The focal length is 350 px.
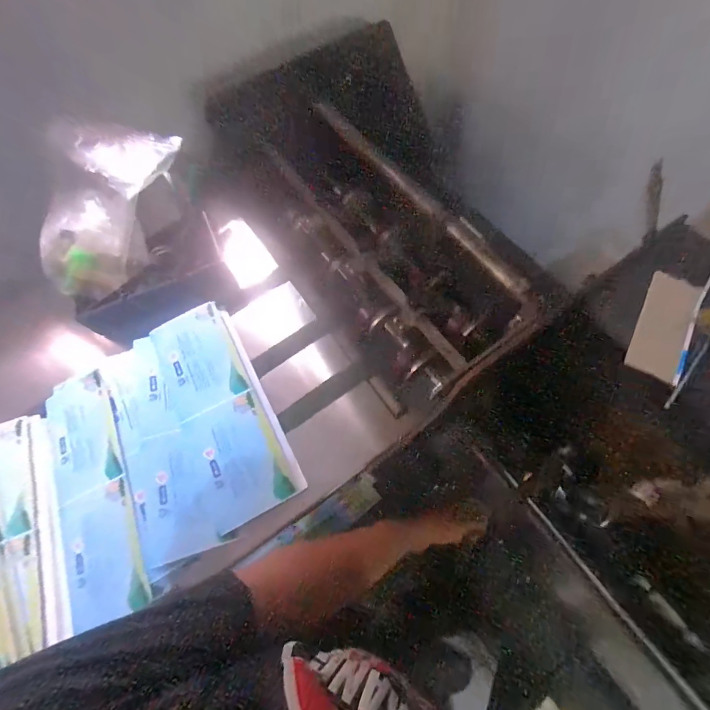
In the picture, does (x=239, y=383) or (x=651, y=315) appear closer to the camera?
(x=651, y=315)

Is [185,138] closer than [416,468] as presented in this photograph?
No

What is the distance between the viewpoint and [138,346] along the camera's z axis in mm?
526

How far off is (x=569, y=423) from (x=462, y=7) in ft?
3.383

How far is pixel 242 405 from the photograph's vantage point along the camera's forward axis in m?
0.489

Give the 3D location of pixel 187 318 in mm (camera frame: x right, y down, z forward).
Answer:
(-252, -56, 530)

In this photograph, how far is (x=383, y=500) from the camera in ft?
1.569

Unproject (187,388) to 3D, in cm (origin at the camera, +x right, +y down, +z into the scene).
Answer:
(-23.8, 4.8, 50.1)

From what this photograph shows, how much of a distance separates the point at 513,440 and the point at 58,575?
62.9 cm

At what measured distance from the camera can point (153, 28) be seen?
49.7 cm

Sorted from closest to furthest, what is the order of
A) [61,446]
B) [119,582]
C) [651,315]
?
[651,315], [119,582], [61,446]

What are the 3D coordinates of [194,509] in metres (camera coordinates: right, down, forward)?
(-0.205, 0.196, 0.449)

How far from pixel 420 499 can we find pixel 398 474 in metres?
0.051

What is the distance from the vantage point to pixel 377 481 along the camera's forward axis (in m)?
0.475

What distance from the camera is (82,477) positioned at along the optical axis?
1.530 ft

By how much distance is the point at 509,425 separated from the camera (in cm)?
53.6

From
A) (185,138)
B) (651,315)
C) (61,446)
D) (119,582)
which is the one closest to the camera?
(651,315)

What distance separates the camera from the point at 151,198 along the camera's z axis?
0.526m

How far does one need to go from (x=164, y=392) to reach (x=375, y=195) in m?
0.453

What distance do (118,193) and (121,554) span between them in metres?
0.482

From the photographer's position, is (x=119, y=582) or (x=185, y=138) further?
(x=185, y=138)

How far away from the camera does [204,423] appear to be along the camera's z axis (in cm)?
48.3

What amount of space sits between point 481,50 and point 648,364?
40.01 inches
